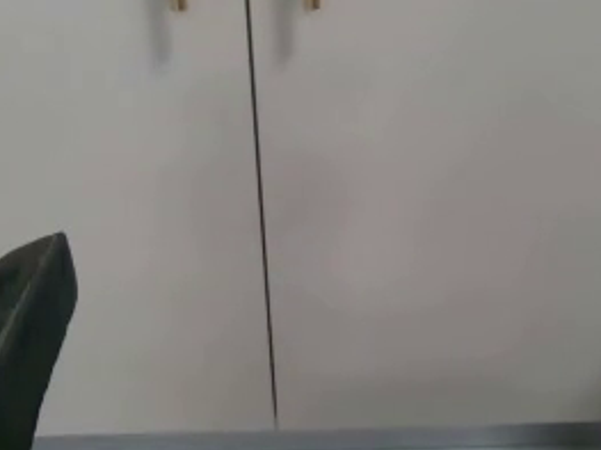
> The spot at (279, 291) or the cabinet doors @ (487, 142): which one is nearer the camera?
cabinet doors @ (487, 142)
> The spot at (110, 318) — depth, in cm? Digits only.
65.9
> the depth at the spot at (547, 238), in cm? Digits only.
62.2
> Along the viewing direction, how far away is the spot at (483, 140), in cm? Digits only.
56.2
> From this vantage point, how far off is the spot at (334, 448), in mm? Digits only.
879
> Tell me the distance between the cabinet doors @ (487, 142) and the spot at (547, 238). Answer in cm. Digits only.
11.5
